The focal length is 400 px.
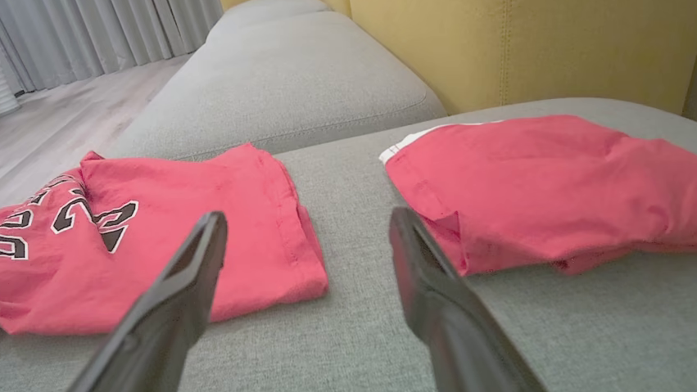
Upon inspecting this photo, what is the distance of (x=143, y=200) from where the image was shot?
1.149 ft

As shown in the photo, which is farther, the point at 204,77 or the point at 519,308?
the point at 204,77

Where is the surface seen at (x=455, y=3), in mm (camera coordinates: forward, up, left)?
(605, 282, -156)

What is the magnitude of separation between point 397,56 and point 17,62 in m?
3.648

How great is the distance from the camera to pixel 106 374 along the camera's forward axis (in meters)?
0.058

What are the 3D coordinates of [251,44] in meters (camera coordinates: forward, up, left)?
(1.012, 0.390, 0.251)

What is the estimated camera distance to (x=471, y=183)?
24.3 centimetres

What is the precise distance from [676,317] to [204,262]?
0.713 feet

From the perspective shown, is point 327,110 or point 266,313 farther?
point 327,110

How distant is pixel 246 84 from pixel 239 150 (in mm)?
282

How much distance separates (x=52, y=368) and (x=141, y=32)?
361.5 centimetres

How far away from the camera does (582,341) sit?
0.192m

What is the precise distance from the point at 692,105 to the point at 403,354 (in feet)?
2.231

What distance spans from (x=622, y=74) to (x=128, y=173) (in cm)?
62.8

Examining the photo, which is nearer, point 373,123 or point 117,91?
point 373,123

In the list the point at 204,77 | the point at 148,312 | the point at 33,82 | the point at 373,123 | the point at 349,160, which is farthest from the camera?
the point at 33,82

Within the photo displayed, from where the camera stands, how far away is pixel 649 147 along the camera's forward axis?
0.246 meters

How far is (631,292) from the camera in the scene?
0.210 metres

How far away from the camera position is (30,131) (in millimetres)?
2085

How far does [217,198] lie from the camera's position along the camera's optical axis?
1.075 feet

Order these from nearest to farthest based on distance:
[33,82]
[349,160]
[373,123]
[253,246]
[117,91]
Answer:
[253,246], [349,160], [373,123], [117,91], [33,82]

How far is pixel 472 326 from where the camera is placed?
0.245 ft

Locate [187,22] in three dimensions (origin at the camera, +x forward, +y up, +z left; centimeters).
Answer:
(317.5, 143.3, 131.9)
